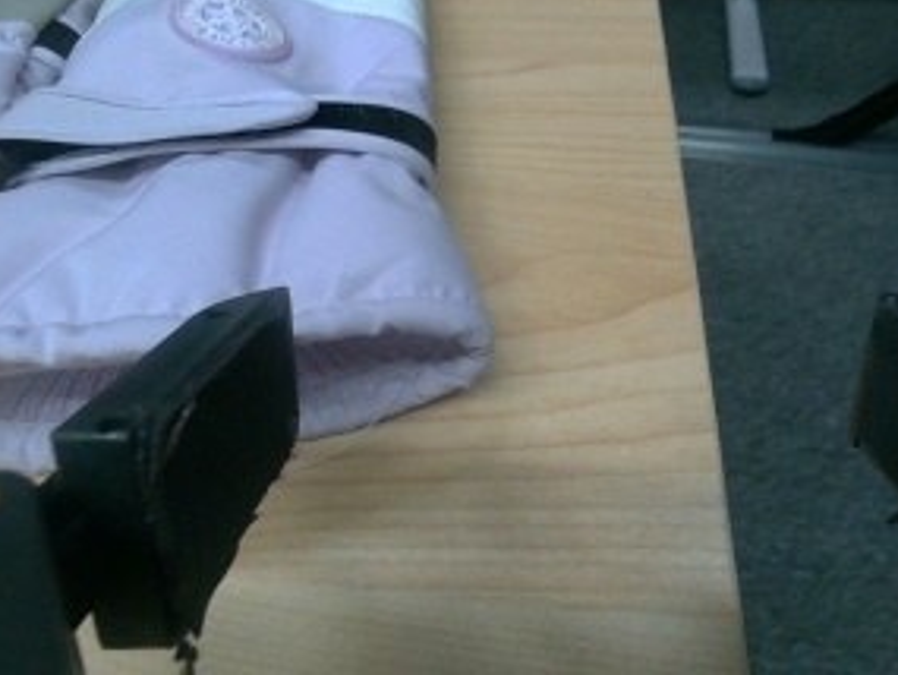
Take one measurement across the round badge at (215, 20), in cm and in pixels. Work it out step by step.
Real size ≈ 3.0 cm
Edges: (172, 9), (285, 38)
Apparent size = √((285 − 172)² + (38 − 9)²) = 117 px
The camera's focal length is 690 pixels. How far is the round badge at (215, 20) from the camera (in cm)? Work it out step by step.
Distance from the camera = focal length × real size / apparent size = 690 × 3.0 / 117 = 17.7 cm
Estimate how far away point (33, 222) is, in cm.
13.2
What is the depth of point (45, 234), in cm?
13.0
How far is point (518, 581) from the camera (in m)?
0.119
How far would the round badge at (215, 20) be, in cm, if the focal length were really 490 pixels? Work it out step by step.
Distance from the camera = focal length × real size / apparent size = 490 × 3.0 / 117 = 12.6 cm
